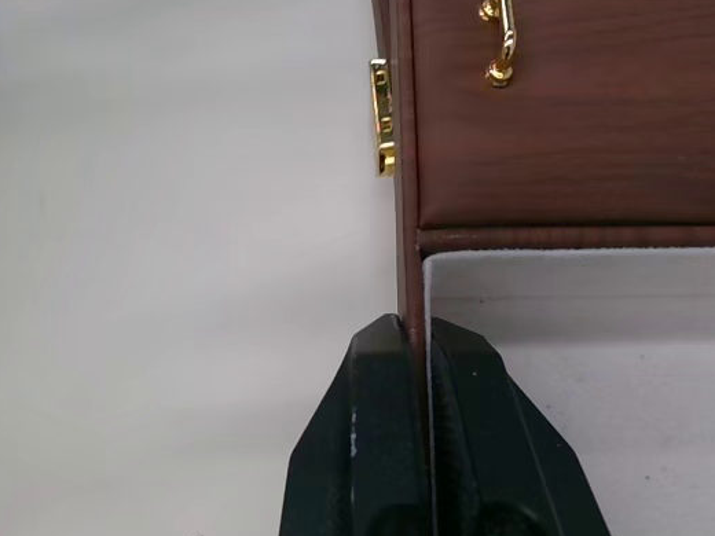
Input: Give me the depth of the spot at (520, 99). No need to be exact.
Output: About 96 mm
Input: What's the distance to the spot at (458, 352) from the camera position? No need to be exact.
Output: About 76 mm
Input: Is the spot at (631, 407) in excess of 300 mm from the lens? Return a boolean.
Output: False
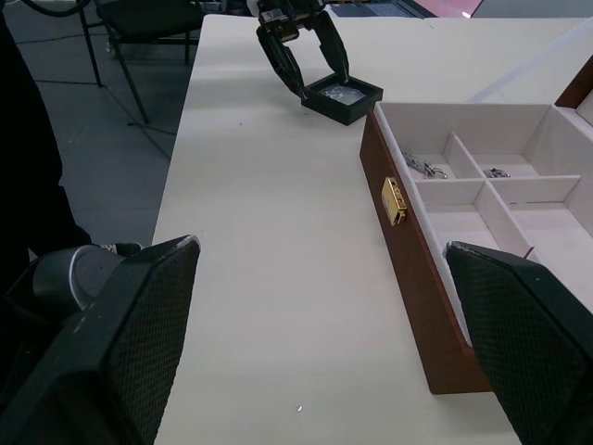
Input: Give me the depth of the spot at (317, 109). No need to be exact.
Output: About 410 mm
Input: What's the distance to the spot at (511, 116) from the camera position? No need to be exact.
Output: About 324 mm
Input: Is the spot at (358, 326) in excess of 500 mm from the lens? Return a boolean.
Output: False
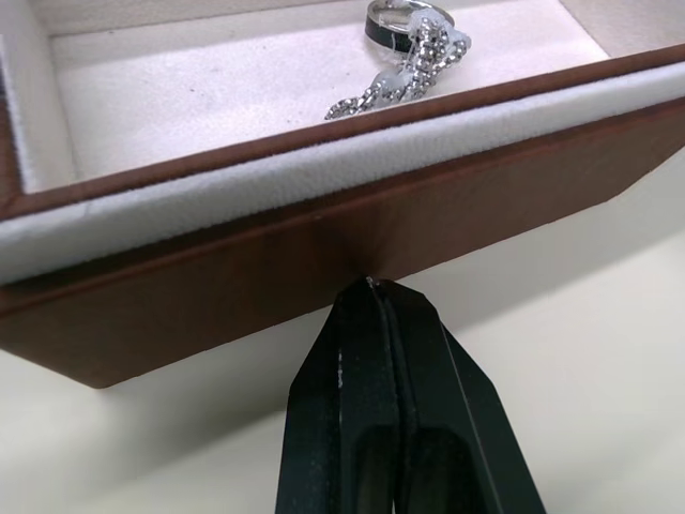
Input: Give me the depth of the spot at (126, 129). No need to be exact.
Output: About 112 mm
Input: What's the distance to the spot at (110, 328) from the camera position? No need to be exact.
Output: About 68 mm
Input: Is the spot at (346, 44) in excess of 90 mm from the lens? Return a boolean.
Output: True
